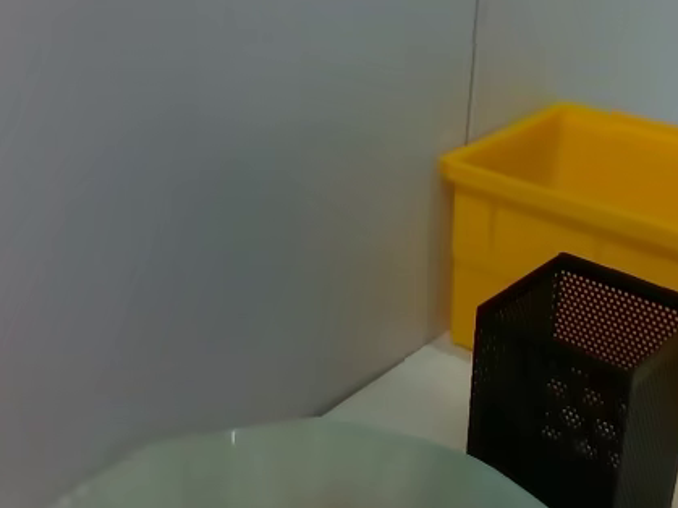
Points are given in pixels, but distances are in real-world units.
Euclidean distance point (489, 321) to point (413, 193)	141 millimetres
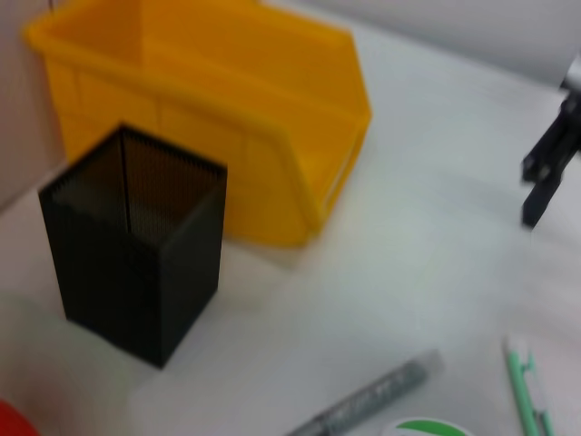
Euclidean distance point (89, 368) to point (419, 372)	204 millimetres
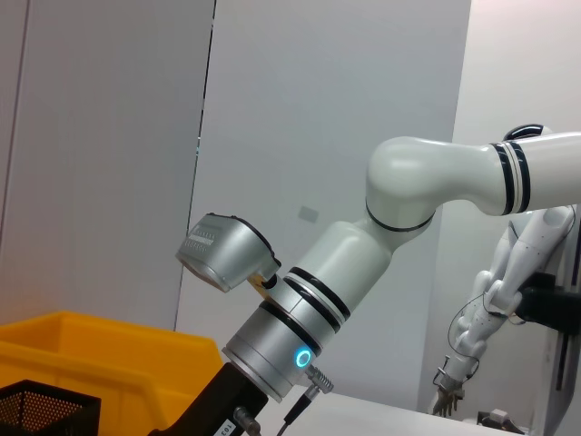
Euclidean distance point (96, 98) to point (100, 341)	277 millimetres
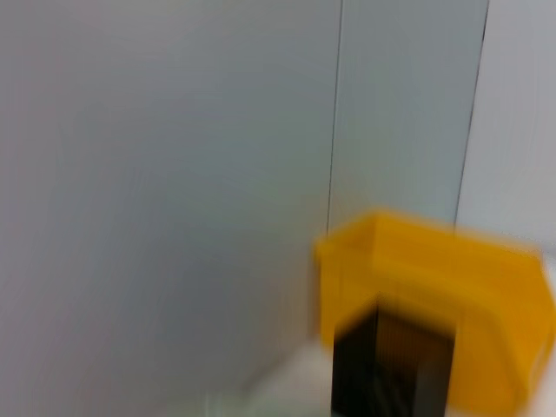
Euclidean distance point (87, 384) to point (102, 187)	137 millimetres
